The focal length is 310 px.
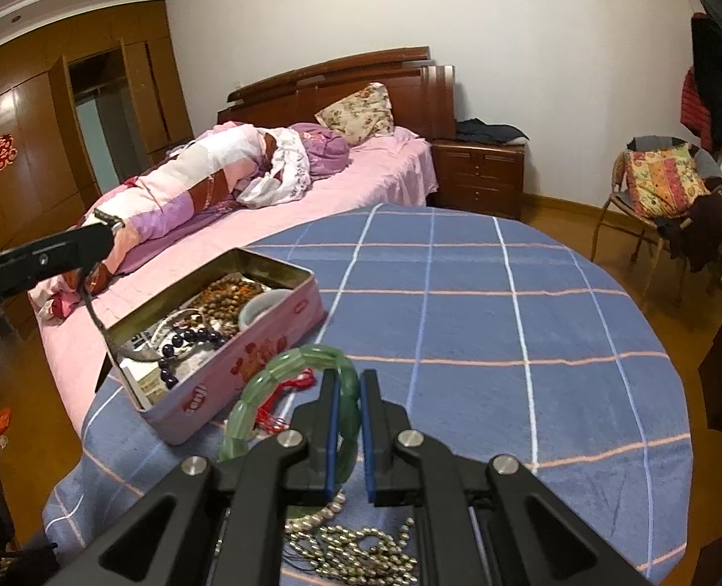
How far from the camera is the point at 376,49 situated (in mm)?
1627

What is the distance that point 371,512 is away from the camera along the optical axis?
15.2 cm

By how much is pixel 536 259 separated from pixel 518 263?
0.027 meters

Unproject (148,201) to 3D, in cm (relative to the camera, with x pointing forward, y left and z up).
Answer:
(84.0, 71.6, 31.8)

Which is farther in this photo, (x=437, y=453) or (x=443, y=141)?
(x=443, y=141)

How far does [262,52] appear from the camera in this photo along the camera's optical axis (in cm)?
189.6

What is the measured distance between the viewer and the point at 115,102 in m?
1.967

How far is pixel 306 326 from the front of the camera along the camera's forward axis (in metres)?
0.289

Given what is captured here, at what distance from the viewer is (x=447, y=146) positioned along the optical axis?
155.0cm

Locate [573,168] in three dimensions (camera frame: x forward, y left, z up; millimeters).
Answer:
(1565, -1409, 820)

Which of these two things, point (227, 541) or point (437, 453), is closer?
point (227, 541)

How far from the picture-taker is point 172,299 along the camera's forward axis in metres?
0.308

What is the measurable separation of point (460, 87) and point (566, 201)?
102.7cm

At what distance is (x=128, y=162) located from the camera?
94.36 inches

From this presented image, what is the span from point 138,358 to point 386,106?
1.839 metres

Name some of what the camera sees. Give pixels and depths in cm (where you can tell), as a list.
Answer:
- nightstand (479, 173): 154.7 cm
- white bangle (264, 309)
- cushion (663, 183)
- tin (254, 355): 24.2 cm
- blue checked cloth (507, 319): 26.3 cm
- green jade bracelet (274, 375)

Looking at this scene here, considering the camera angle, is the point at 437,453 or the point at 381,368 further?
the point at 381,368

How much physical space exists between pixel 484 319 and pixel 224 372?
8.97 inches
